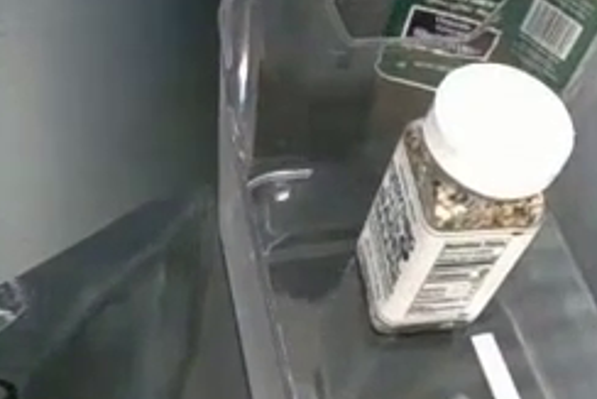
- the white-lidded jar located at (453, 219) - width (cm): 5.3
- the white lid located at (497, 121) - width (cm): 4.4
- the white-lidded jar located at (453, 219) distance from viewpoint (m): 0.249
